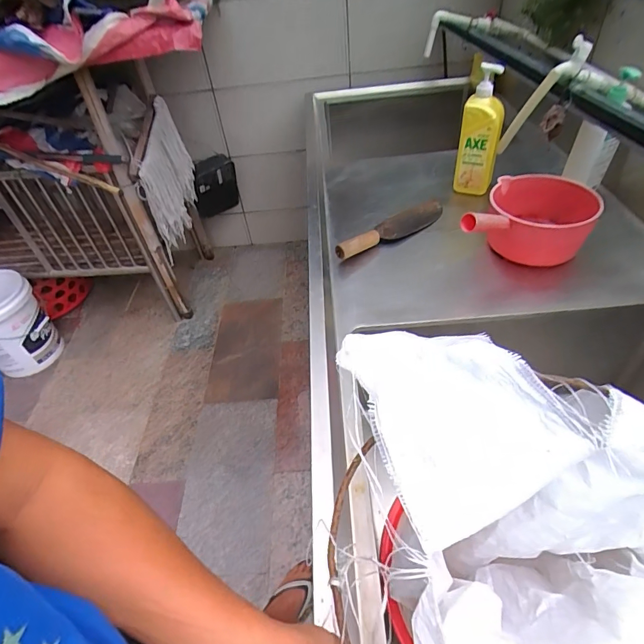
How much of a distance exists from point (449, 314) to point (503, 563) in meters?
0.41

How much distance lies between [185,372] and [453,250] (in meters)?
1.25

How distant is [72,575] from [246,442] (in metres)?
1.20

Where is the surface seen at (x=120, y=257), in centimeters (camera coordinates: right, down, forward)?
(-84.0, -27.0, 173.4)

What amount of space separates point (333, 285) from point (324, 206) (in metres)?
0.32

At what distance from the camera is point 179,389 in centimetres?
167.6

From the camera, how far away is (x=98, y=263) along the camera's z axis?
174.3 cm

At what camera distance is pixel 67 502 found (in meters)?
0.31

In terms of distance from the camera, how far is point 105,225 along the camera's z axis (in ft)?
5.62

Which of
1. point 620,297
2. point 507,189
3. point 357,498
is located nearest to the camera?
point 357,498

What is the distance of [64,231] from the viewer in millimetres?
1736

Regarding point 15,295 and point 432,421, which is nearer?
point 432,421

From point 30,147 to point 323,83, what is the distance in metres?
1.15

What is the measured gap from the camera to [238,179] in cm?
210.9

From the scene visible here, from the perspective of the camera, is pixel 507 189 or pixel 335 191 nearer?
pixel 507 189

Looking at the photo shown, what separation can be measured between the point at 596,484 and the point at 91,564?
0.47m

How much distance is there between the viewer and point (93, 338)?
1.92 metres

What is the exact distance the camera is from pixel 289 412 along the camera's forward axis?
1563 mm

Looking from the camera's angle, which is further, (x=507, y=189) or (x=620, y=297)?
(x=507, y=189)

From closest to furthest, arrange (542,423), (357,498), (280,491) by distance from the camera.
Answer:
(542,423)
(357,498)
(280,491)

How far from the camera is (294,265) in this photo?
2.28 m

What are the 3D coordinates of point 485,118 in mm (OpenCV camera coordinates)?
(373, -464, 948)

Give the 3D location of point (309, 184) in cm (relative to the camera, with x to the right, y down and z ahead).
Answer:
(-3.7, -39.8, 120.4)
